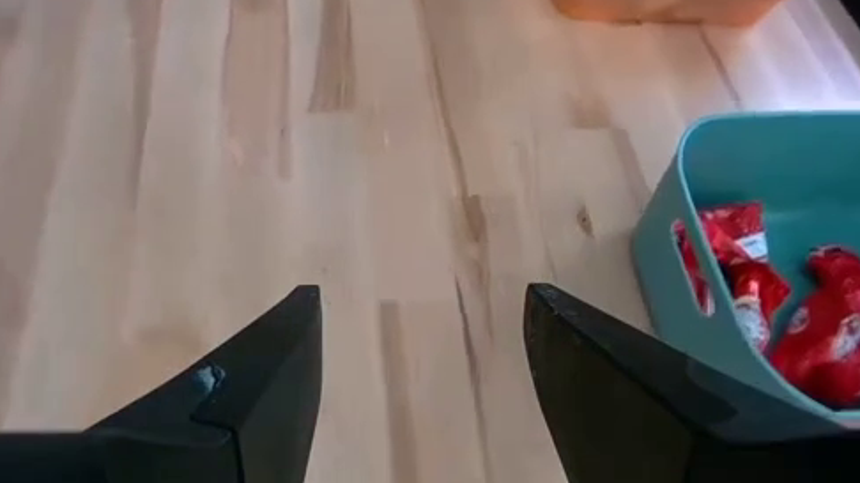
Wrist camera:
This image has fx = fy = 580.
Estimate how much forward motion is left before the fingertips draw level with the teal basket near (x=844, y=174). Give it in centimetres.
Approximately 22.0 centimetres.
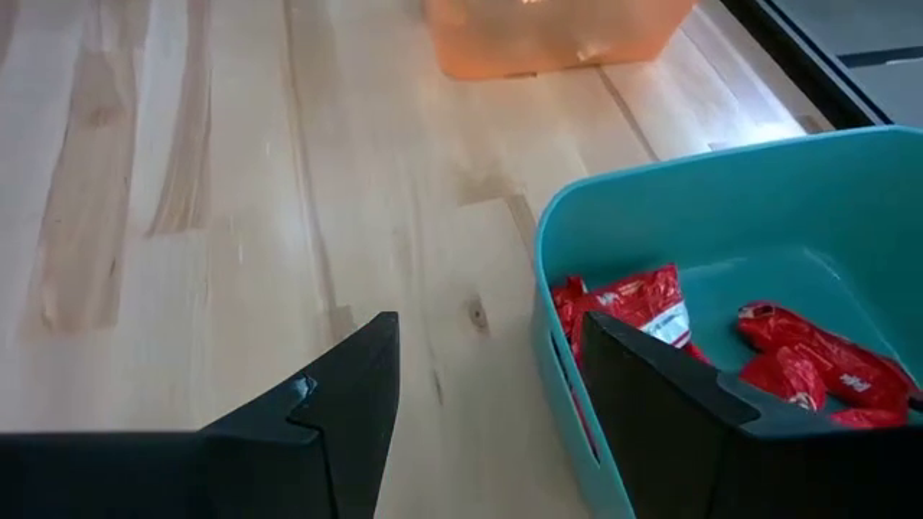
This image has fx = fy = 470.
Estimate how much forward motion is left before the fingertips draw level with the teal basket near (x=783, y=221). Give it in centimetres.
Approximately 13.3 centimetres.
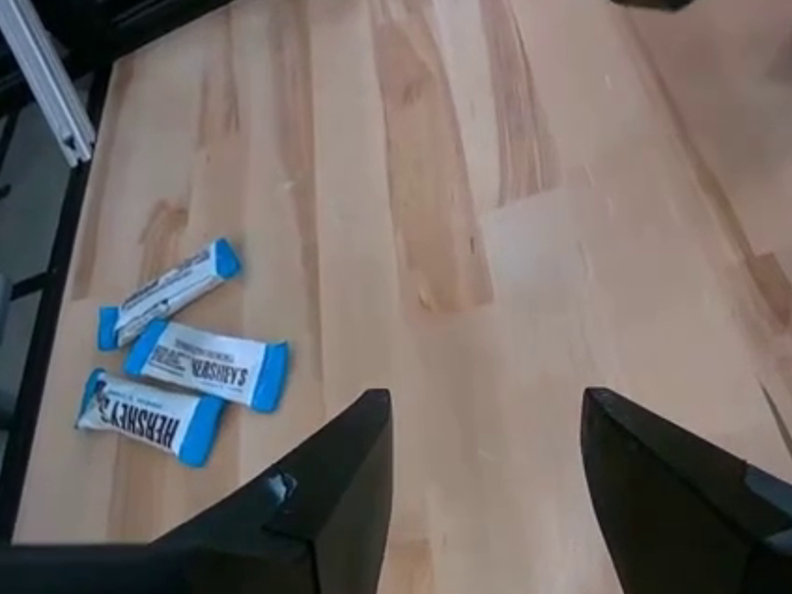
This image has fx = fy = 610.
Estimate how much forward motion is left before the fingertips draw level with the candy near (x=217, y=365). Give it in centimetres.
Approximately 17.0 centimetres.
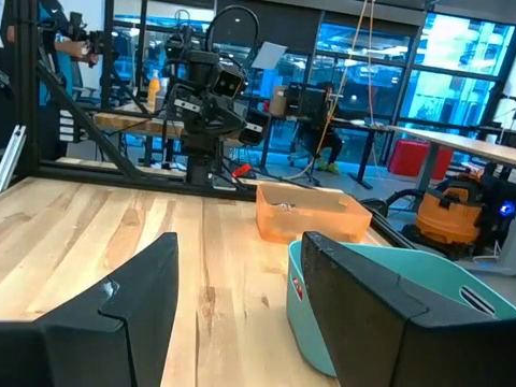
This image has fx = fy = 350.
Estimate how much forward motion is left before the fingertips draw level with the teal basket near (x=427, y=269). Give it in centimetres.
Approximately 26.6 centimetres.
